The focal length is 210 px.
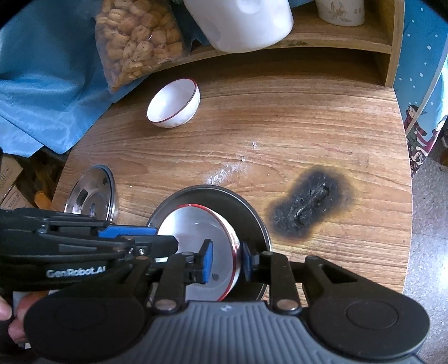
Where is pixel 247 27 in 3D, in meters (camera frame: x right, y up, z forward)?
(0.021, 0.170, 0.160)

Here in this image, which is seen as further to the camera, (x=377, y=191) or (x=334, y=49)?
(x=334, y=49)

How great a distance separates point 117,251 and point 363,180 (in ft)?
0.708

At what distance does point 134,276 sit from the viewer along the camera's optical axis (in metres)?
0.070

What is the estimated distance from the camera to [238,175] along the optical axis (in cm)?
22.8

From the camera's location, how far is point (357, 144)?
0.186 m

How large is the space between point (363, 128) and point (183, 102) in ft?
0.831

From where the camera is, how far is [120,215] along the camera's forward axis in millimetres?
285

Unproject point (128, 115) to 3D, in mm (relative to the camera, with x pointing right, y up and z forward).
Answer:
(-204, 163, 372)

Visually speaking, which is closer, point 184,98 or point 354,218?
point 354,218

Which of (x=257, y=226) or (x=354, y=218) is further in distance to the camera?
(x=354, y=218)

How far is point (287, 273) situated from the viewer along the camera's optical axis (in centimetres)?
7.6

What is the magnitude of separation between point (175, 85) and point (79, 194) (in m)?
0.263

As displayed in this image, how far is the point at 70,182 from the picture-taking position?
0.397m

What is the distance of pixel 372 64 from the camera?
20.3 centimetres

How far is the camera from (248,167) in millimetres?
227

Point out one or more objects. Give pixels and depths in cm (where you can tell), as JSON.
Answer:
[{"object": "dark round metal pan", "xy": [252, 213]}, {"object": "white red-rimmed bowl", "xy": [191, 227], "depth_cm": 16.0}]

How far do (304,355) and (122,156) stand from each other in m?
0.376
